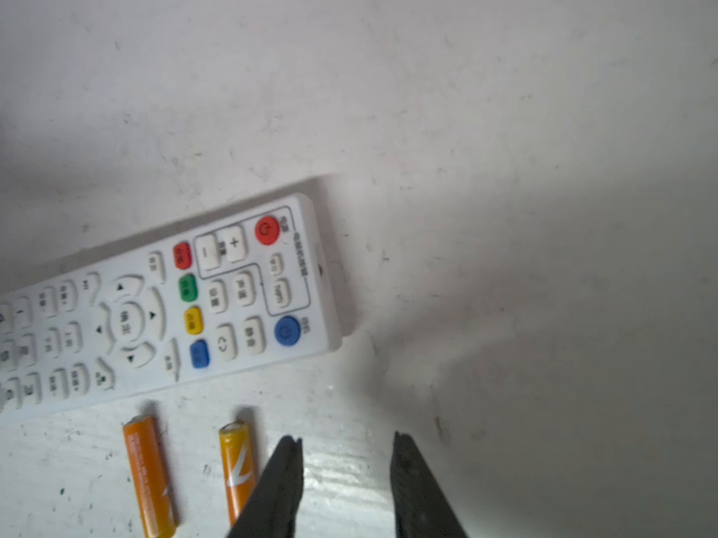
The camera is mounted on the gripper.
I want to know how far the remote control near (x=150, y=307) is from the camera. Reply in plain English.
About 12.3 cm from the camera.
Work out which of the spot at (x=94, y=408) and the white counter near (x=551, y=107) is closer to the camera. Reply in plain English.
The white counter near (x=551, y=107) is in front.
Is distance camera to the spot at (x=353, y=501) smaller than 29 cm?
Yes
Need the closer of the spot at (x=227, y=458) and the spot at (x=638, y=3) to the camera. Reply in plain English.
The spot at (x=638, y=3).
Give me the depth of the spot at (x=703, y=35). Reply in plain English.
It's roughly 9.6 cm from the lens.
Report the point-to-point distance between the remote control near (x=150, y=307) and the spot at (x=449, y=312). Reply in plain English.
Just about 10.4 cm.
